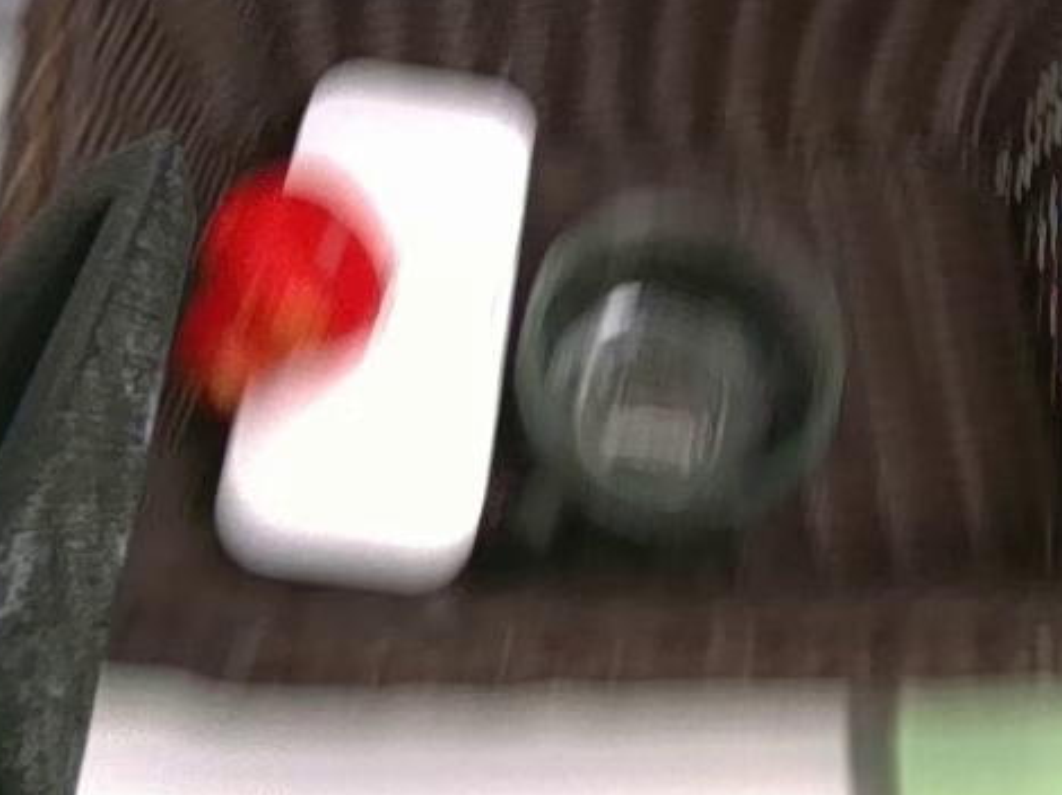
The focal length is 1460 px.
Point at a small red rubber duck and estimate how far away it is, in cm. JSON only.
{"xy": [294, 272], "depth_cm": 32.6}
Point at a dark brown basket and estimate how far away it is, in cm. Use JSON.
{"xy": [927, 57], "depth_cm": 41.1}
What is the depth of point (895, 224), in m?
0.431
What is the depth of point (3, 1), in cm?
42.5
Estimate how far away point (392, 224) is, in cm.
37.8
